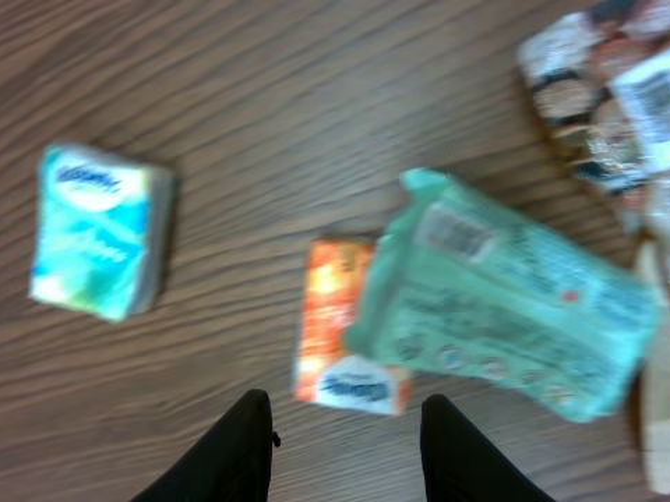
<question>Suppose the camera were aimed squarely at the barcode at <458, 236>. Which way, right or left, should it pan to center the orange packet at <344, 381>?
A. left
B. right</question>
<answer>A</answer>
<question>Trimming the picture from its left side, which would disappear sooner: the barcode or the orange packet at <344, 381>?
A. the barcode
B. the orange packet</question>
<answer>B</answer>
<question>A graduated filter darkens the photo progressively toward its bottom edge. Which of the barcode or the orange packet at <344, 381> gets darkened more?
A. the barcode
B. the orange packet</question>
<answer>B</answer>
